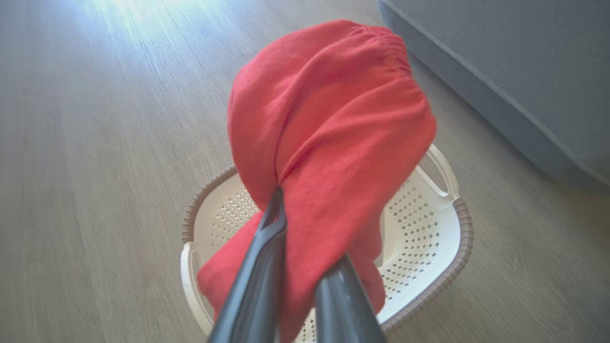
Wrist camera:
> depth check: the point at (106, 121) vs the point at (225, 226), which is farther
The point at (106, 121).
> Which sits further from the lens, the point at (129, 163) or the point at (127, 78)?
The point at (127, 78).
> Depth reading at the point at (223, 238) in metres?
0.314m.
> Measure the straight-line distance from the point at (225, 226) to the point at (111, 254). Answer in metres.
0.268m.
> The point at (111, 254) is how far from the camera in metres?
0.406m.
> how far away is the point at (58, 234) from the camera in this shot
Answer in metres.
0.429m.
